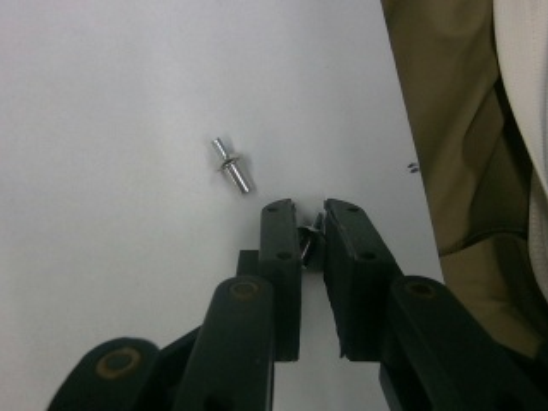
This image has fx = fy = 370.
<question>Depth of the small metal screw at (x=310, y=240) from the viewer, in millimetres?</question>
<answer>96 millimetres</answer>
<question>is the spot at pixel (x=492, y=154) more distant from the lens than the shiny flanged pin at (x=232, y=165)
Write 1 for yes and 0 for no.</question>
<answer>1</answer>
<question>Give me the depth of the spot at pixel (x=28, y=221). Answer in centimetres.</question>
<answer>11 centimetres</answer>
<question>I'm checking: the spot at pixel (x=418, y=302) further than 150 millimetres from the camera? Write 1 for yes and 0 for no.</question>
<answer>0</answer>
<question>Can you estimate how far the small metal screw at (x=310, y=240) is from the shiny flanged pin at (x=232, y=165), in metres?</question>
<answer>0.03 metres</answer>
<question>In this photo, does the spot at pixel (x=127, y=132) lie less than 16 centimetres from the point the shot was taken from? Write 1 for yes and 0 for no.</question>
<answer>1</answer>
